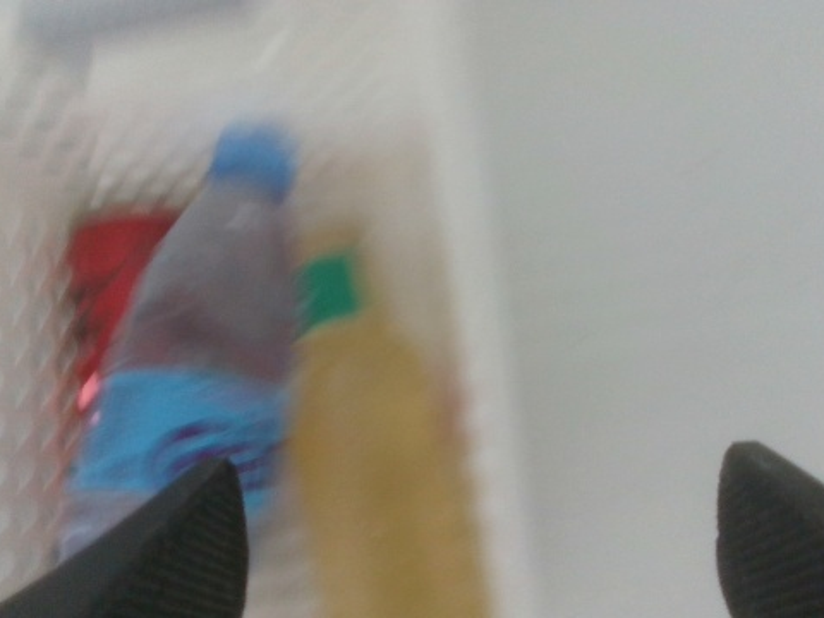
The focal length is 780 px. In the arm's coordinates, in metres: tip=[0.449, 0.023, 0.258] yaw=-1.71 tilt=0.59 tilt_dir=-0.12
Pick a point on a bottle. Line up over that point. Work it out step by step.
Bottle: pixel (167, 419)
Where the gripper would land: (483, 481)
Gap right in the picture ≈ -0.105 m
Gap up in the picture ≈ 0.027 m
Picture right, in the arm's axes = (cos(yaw), sin(yaw)) = (cos(-1.71), sin(-1.71)) = (-0.139, -0.990)
Picture up, in the arm's axes = (-sin(yaw), cos(yaw)) = (0.990, -0.139)
Move = gap right × picture right + gap up × picture up = -0.105 × (-0.139, -0.990) + 0.027 × (0.990, -0.139) = (0.041, 0.100) m
New position = tip + move = (0.449, 0.023) + (0.041, 0.100) = (0.490, 0.123) m
Distance to move = √(0.041² + 0.100²) = 0.108 m
Lined up before moving (within 0.02 m)? 0.108 ≥ 0.02, so no
